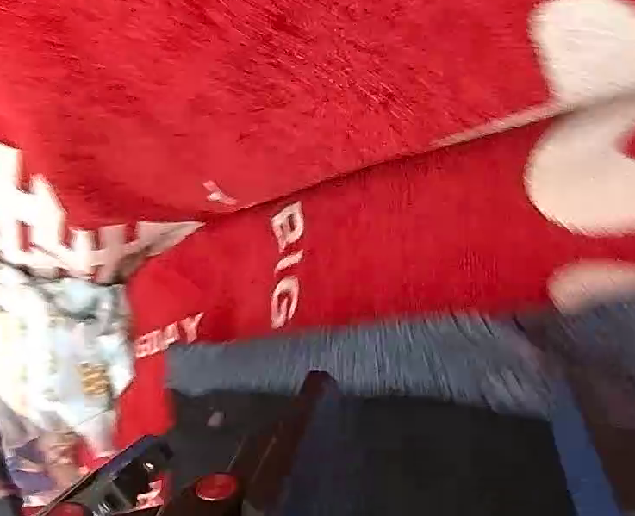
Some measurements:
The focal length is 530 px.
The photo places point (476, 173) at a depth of 9.4 in.
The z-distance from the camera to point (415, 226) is 10.7 in.
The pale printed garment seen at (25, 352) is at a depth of 25.7 in.
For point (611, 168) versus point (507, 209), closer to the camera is point (611, 168).
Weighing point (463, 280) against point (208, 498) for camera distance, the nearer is point (208, 498).
